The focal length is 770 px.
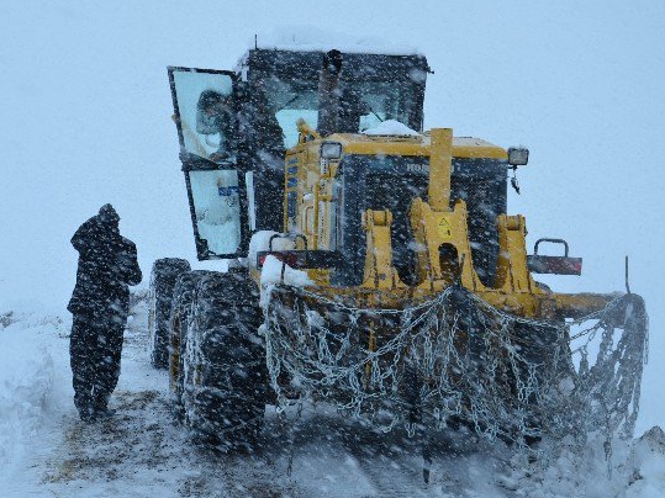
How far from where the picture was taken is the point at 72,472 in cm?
493

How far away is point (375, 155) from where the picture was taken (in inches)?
233

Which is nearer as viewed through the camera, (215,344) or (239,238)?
(215,344)

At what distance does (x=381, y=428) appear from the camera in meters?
5.29

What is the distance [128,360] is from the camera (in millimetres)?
9551

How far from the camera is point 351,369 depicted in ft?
16.2

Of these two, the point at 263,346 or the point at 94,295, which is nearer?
the point at 263,346

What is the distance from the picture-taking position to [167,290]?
9237 mm

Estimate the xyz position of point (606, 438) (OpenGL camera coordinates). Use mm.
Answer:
(1665, -1151, -4753)

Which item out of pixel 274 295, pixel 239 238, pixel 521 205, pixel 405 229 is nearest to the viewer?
pixel 274 295

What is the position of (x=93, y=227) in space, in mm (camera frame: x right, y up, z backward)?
(-2087, 188, -6711)

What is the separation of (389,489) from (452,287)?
1327mm

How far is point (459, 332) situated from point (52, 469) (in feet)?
9.16

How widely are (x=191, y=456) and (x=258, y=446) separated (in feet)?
1.59

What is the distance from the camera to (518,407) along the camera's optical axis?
4.99m

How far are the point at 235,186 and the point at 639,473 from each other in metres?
5.13

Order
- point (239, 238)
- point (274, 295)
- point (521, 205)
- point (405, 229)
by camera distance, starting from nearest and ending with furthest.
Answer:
point (274, 295), point (405, 229), point (239, 238), point (521, 205)

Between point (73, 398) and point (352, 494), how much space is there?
11.1 feet

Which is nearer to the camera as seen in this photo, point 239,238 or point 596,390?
point 596,390

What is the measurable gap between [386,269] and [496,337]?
907 mm

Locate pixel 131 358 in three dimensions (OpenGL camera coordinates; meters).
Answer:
(-2.54, -1.38, -9.74)

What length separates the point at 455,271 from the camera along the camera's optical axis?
5.48 metres

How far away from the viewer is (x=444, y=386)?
496cm
